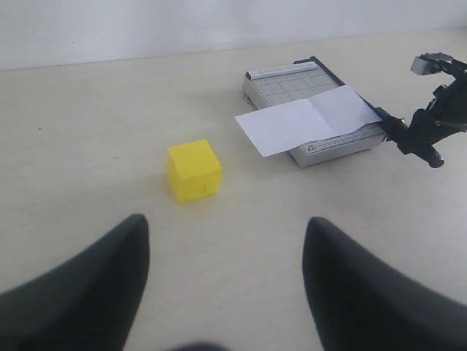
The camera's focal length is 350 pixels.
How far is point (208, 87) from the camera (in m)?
0.703
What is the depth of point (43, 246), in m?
0.440
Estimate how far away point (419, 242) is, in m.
0.535
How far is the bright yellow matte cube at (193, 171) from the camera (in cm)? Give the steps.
Real size ≈ 8.2 cm
Opposite edges: (186, 143), (201, 197)
Size in the image = √((201 − 186)² + (197 − 143)²) = 56 px
Depth = focal length × real size ÷ size in the image = 350 × 8.2 ÷ 56 = 51.2 cm
